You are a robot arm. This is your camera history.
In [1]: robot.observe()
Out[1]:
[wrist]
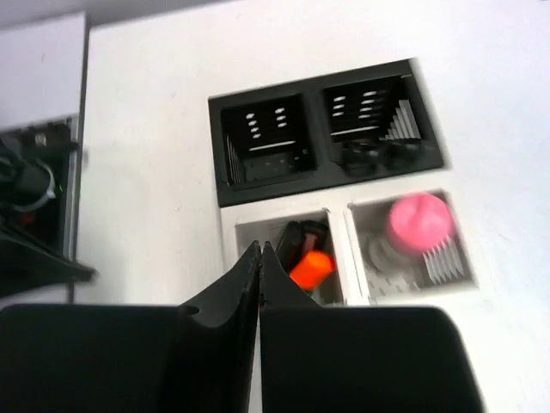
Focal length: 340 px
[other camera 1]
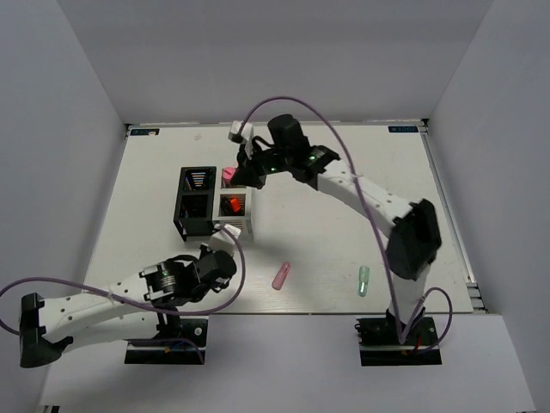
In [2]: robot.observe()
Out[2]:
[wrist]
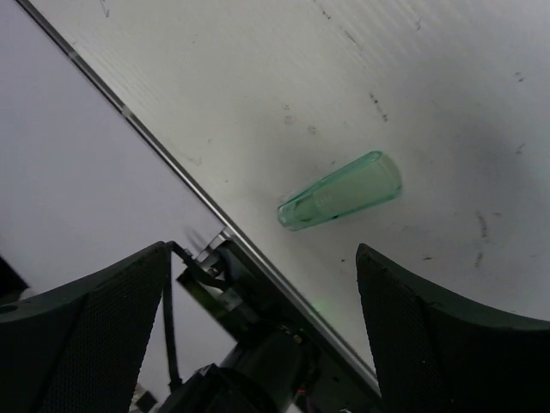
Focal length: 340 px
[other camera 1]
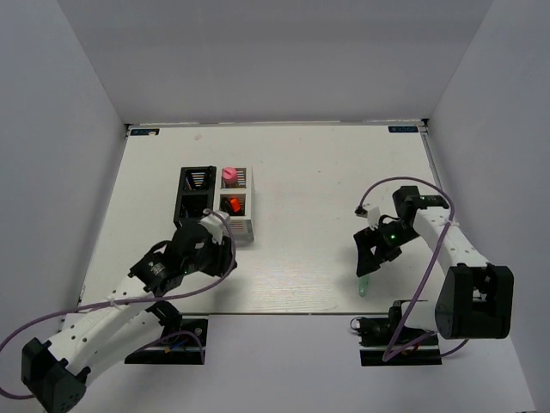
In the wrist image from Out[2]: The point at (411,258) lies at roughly 20.2 cm from the camera.
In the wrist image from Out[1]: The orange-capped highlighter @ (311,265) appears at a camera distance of 26.8 cm.
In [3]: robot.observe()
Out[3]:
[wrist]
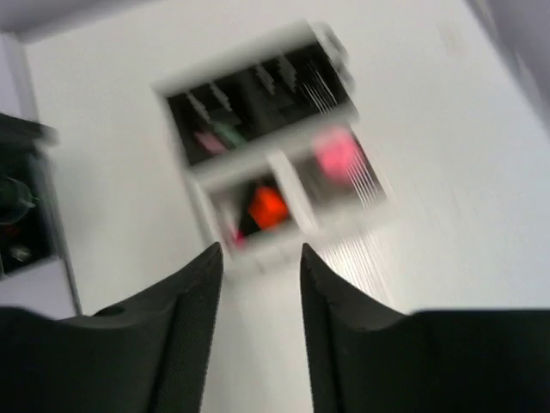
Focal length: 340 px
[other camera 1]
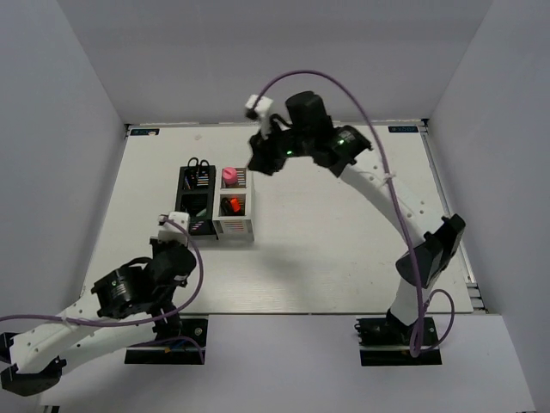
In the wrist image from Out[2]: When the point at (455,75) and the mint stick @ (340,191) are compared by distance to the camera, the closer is the point at (455,75).
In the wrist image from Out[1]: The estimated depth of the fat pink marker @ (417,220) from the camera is 23.1 cm.
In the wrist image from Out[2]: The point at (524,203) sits 15.7 cm from the camera.
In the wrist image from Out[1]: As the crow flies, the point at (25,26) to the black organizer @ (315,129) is 56.6 cm.
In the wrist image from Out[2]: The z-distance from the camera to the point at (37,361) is 6.7 cm.
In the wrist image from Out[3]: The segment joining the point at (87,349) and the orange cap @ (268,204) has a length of 30.8 cm.
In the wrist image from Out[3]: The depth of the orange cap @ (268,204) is 35.3 cm.
